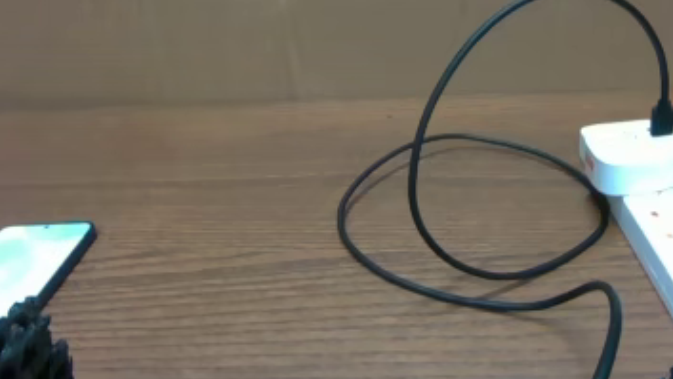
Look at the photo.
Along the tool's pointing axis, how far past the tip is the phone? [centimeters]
approx. 25.7 cm
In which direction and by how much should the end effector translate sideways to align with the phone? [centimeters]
left: 24.2 cm
